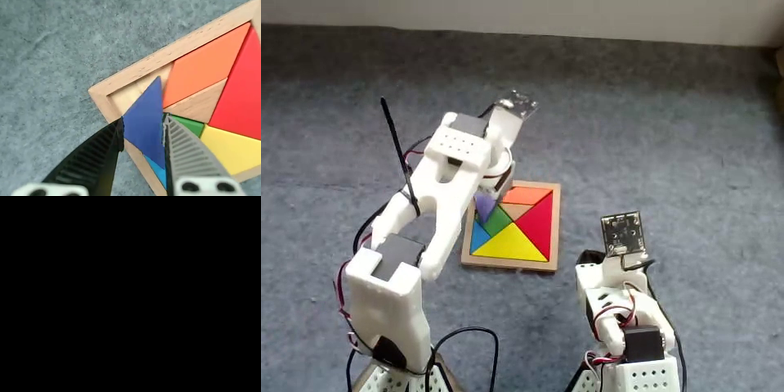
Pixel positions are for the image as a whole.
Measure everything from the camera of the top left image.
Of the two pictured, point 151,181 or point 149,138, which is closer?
point 149,138

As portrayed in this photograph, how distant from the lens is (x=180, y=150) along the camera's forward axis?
9.5 centimetres

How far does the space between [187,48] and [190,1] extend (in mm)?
29

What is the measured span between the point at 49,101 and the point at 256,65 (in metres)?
0.144

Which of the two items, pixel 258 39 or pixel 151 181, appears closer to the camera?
pixel 258 39

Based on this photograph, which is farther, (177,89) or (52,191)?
(177,89)

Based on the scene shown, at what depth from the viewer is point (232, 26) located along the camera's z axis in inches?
4.78

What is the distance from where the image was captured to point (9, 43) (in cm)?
14.5

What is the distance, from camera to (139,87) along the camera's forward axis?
0.146 m

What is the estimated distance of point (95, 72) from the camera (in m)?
0.147

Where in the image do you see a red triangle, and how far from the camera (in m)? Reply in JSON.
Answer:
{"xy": [250, 89], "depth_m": 0.133}

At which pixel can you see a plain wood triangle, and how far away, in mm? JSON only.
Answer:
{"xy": [197, 105], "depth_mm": 139}

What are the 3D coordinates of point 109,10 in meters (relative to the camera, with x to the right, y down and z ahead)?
(-0.013, -0.057, 0.132)

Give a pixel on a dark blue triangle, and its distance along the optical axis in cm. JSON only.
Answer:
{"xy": [147, 122], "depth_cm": 12.8}

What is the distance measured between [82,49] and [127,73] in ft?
0.119

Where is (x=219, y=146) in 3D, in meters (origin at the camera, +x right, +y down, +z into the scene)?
(0.064, 0.035, 0.149)

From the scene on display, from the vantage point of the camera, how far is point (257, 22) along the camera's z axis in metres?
0.120

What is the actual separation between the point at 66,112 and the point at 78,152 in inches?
2.67

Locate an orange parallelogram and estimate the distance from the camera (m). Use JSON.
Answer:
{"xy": [204, 66], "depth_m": 0.130}

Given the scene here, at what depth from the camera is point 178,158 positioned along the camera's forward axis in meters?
0.090

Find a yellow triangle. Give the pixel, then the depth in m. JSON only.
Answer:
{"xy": [236, 149], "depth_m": 0.149}

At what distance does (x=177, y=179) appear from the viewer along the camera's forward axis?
0.260ft
